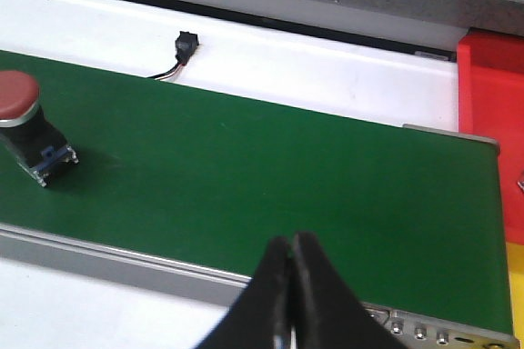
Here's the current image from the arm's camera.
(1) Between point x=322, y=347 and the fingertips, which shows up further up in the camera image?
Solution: The fingertips
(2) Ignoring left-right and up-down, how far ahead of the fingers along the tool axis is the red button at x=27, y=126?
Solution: Around 17 cm
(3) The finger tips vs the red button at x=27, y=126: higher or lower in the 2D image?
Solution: Lower
